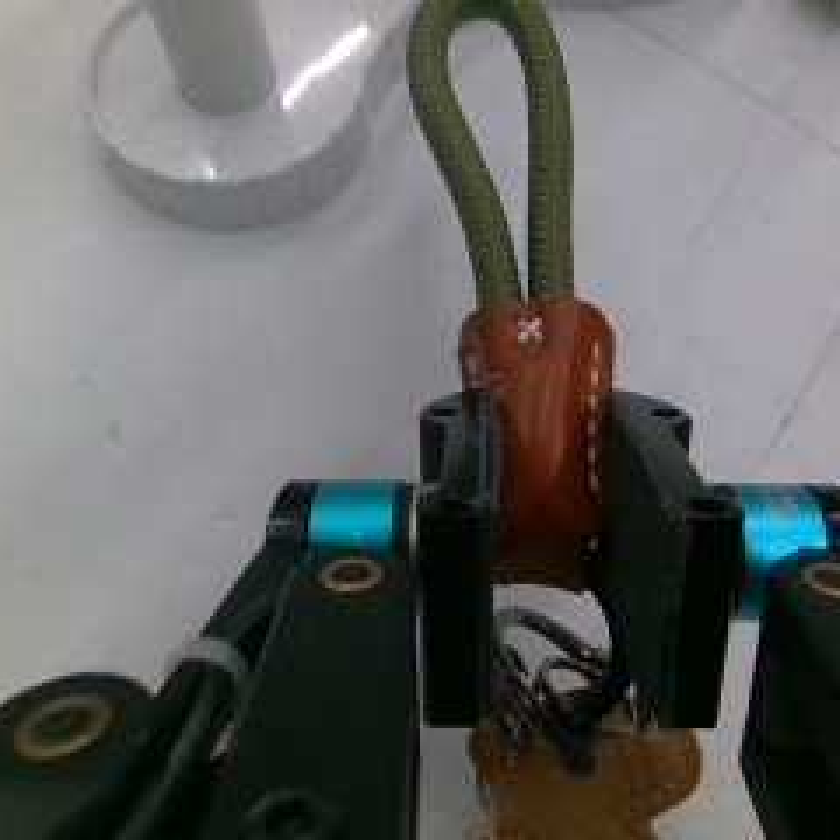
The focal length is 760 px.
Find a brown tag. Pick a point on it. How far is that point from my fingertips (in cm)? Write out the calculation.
Where the fingertips would meet: at (541, 470), depth ≈ 11.4 cm
Brown tag: at (603, 806), depth ≈ 9.5 cm
Forward = object depth − fingertip depth = 9.5 − 11.4 = -1.9 cm
Right of the fingertips ≈ 0.6 cm
Down from the fingertips ≈ 4.1 cm
Distance = √(forward² + right² + down²) = √((-1.9)² + 0.6² + 4.1²) = 4.6 cm
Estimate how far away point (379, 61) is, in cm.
16.9
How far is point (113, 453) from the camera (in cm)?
14.6
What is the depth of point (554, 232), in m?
0.108
